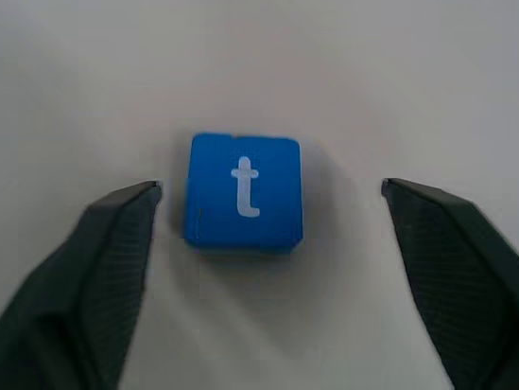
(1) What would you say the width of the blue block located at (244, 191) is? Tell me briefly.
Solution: roughly 0.032 metres
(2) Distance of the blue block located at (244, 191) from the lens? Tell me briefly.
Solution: The depth is 0.104 metres.
